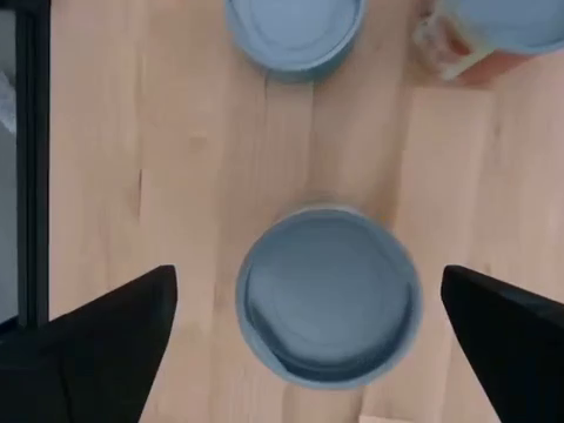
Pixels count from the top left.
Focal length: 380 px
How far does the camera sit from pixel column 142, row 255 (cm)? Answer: about 22.2 centimeters
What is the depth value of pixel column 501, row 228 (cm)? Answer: about 20.5 centimeters
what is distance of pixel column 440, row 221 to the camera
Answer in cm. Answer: about 20.7 centimeters
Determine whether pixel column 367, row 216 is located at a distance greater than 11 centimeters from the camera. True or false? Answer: true
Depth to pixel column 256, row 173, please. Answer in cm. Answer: about 21.1 centimeters
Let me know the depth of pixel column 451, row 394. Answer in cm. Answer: about 21.8 centimeters
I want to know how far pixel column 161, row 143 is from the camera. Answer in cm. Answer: about 21.3 centimeters
